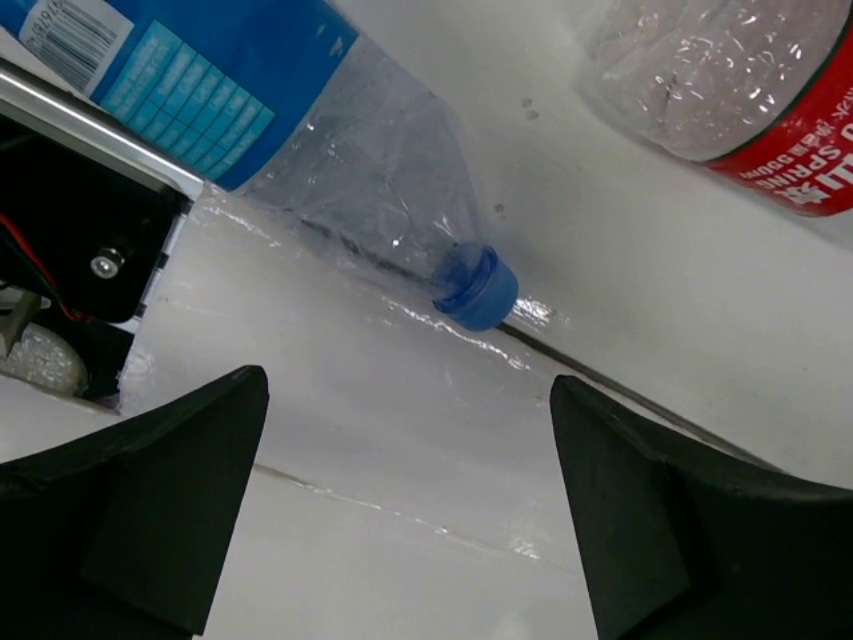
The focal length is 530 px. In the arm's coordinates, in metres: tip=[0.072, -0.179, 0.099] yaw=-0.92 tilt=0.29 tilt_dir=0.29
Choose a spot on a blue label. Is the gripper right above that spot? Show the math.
Blue label: pixel (215, 79)
Where the gripper would land: (391, 242)
Offset right in the image ≈ -0.043 m
Offset up in the image ≈ 0.076 m
Image right, in the arm's axes = (cos(yaw), sin(yaw)) = (cos(-0.92), sin(-0.92)) = (0.606, -0.796)
Image up, in the arm's axes = (-sin(yaw), cos(yaw)) = (0.796, 0.606)
Move = offset right × image right + offset up × image up = -0.043 × (0.606, -0.796) + 0.076 × (0.796, 0.606) = (0.034, 0.080) m
Target = tip + move = (0.072, -0.179) + (0.034, 0.080) = (0.106, -0.099) m
Distance to move = √(0.034² + 0.080²) = 0.087 m
Lined up (within 0.02 m)? 0.087 ≥ 0.02, so no
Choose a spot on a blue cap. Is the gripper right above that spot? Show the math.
Blue cap: pixel (484, 299)
Where the gripper would land: (391, 242)
Offset right in the image ≈ 0.035 m
Offset up in the image ≈ -0.014 m
Image right, in the arm's axes = (cos(yaw), sin(yaw)) = (cos(-0.92), sin(-0.92)) = (0.606, -0.796)
Image up, in the arm's axes = (-sin(yaw), cos(yaw)) = (0.796, 0.606)
Move = offset right × image right + offset up × image up = 0.035 × (0.606, -0.796) + (-0.014) × (0.796, 0.606) = (0.010, -0.036) m
Target = tip + move = (0.072, -0.179) + (0.010, -0.036) = (0.082, -0.215) m
Distance to move = √(0.010² + (-0.036)²) = 0.037 m
Lined up (within 0.02 m)? 0.037 ≥ 0.02, so no
